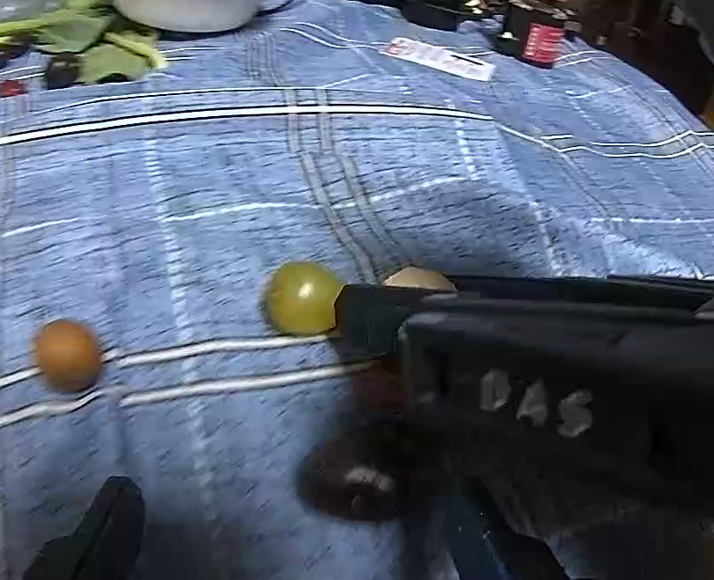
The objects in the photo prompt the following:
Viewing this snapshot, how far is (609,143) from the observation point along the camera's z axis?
34.6 cm

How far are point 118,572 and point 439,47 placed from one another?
0.442 m

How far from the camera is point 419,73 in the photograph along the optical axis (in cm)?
36.9

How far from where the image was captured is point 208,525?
0.416 feet

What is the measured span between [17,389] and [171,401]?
51 millimetres

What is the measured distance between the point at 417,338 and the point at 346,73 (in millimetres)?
288

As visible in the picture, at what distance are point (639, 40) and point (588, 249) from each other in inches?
134.23

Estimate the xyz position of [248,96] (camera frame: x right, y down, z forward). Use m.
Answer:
(-0.056, -0.106, 0.277)

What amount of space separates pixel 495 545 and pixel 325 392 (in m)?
0.087

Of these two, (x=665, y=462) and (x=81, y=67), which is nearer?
(x=665, y=462)

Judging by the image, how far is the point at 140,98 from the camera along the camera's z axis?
0.867 ft

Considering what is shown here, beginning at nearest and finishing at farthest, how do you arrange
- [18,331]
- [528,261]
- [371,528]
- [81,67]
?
[371,528]
[18,331]
[528,261]
[81,67]

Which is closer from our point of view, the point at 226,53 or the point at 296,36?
the point at 226,53

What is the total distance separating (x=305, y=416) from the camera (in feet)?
0.513

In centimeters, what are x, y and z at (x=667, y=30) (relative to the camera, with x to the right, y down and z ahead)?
(187.4, -156.6, 256.6)

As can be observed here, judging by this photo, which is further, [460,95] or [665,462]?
[460,95]

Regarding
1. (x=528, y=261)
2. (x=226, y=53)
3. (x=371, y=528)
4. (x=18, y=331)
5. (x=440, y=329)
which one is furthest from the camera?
(x=226, y=53)

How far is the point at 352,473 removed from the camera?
0.128m

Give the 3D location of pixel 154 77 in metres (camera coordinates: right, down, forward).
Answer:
(-0.114, -0.128, 0.284)

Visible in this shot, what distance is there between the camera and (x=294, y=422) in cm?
15.5

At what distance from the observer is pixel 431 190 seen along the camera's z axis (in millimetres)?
236

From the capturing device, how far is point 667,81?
262.7 centimetres

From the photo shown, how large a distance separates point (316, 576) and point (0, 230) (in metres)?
0.182
